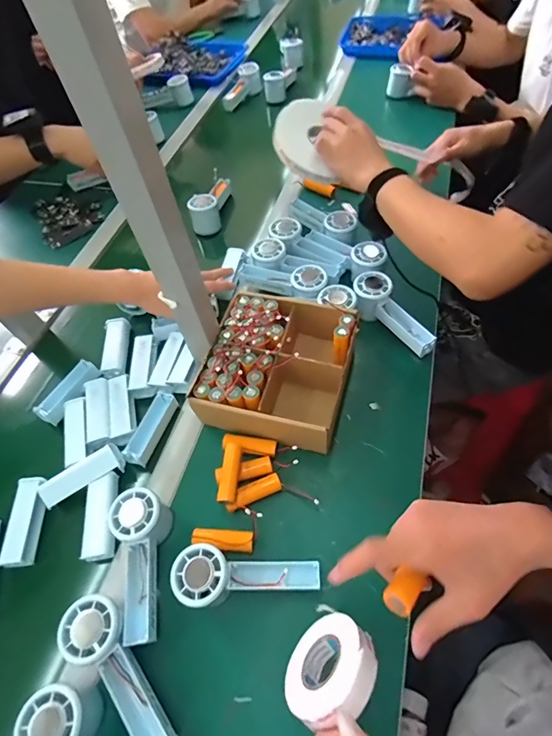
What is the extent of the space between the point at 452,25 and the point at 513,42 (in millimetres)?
186

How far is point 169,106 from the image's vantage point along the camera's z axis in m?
1.101

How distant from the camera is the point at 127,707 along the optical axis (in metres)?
0.378

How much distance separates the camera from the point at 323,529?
1.570 ft

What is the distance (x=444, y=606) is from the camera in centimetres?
30.0

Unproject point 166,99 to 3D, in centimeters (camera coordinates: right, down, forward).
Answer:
(-30.2, -73.7, 110.1)

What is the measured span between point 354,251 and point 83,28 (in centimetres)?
46.4

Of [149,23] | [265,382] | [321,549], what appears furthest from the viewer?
[149,23]

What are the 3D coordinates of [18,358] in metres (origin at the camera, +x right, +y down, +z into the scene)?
(-0.437, -0.016, 0.681)

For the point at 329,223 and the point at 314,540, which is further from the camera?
the point at 329,223

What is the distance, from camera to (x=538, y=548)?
0.304 m

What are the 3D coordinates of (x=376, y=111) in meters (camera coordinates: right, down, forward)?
(0.312, -0.799, 1.245)

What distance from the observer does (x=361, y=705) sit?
29.6cm

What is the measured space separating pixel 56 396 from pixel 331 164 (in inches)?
21.00

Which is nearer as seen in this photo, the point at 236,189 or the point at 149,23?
the point at 149,23

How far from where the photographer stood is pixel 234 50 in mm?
1262

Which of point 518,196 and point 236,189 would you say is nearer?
point 518,196

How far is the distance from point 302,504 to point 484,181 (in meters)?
0.696

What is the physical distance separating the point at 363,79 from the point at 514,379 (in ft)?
3.352

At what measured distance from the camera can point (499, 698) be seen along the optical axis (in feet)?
1.317

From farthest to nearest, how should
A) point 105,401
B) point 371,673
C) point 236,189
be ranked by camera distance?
point 236,189
point 105,401
point 371,673

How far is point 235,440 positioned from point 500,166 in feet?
2.302

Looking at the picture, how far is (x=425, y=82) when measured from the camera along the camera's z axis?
38.39 inches
